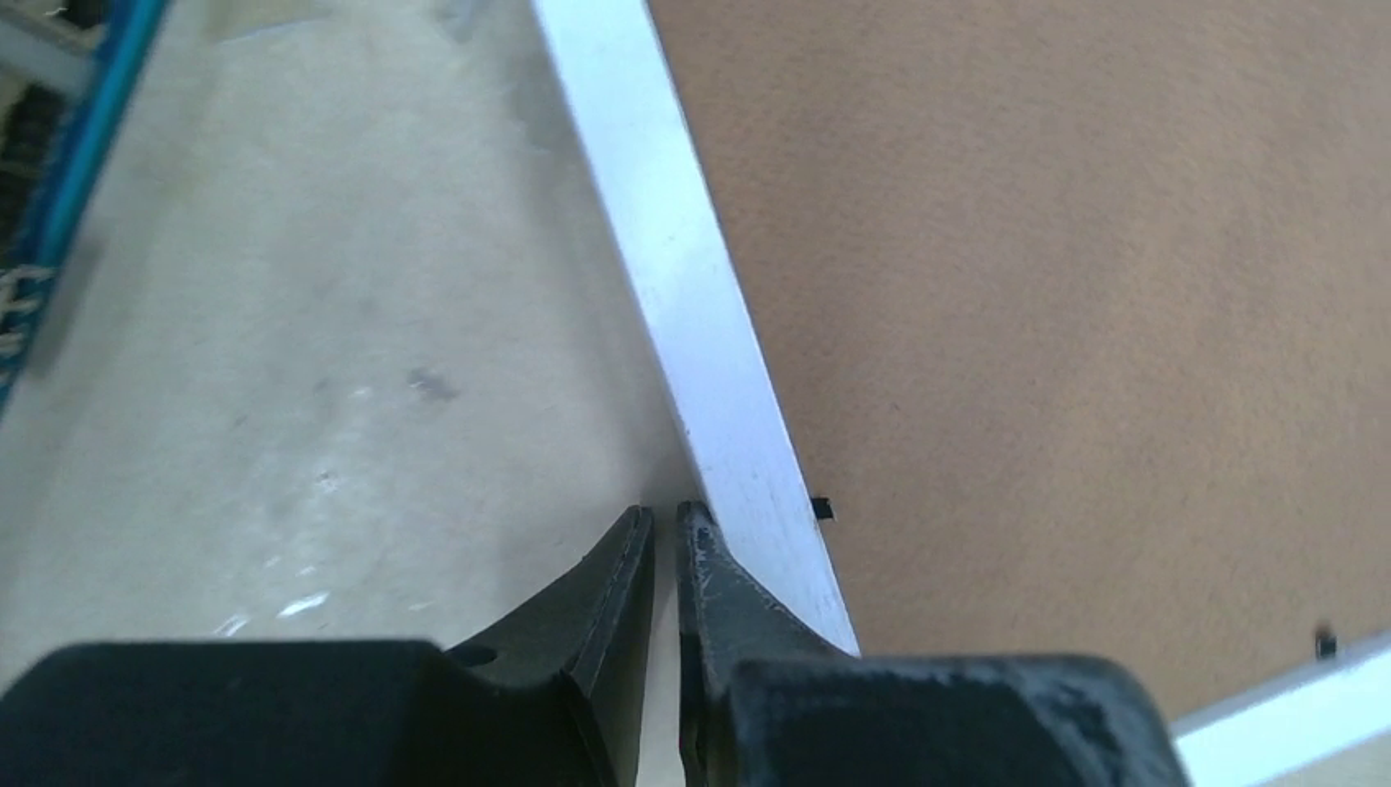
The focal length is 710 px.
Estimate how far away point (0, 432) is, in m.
0.13
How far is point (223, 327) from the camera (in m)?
0.14
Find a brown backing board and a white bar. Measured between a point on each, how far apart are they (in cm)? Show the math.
Brown backing board: pixel (1050, 189), depth ≈ 15.3 cm
White bar: pixel (653, 154), depth ≈ 13.7 cm
Gap across the image ≈ 8.6 cm
Depth gap = 15.3 - 13.7 = 1.6 cm
Total distance = √(gap across the image² + depth gap²) = √(8.6² + 1.6²) = 8.7 cm
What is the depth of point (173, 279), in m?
0.13
